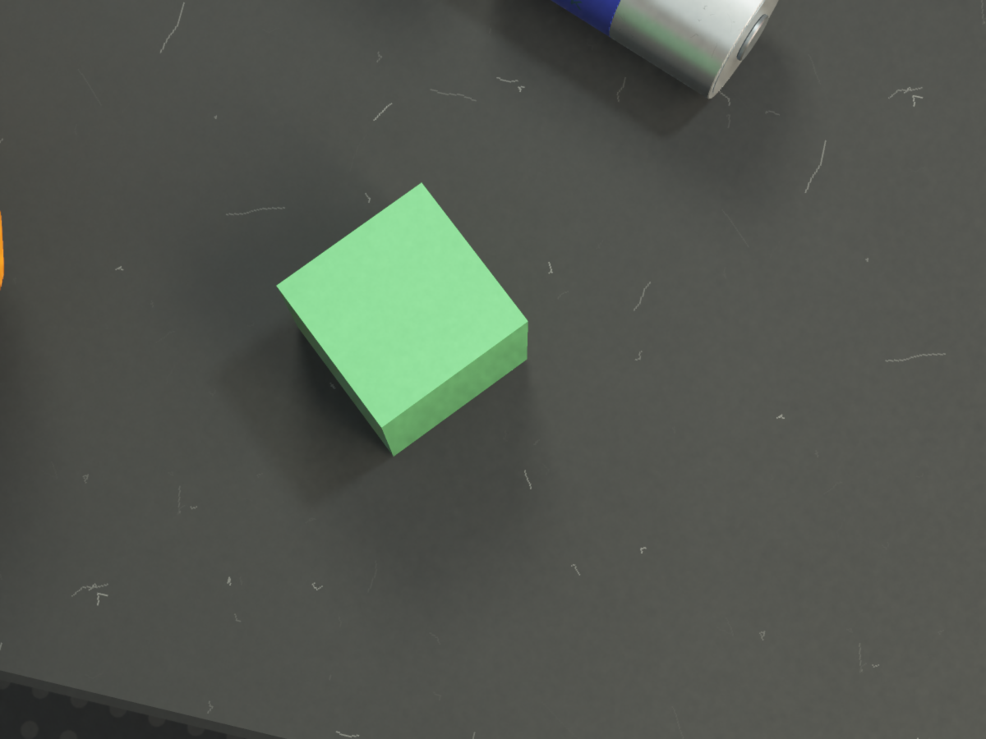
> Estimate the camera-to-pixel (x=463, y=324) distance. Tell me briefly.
Pixel (x=463, y=324) sits 0.368 meters from the camera.
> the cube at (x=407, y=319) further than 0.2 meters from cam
Yep.
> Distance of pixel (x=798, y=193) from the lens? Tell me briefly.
The z-distance from the camera to pixel (x=798, y=193) is 0.411 meters.
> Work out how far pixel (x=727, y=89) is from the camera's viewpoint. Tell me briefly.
Pixel (x=727, y=89) is at a depth of 0.417 meters.
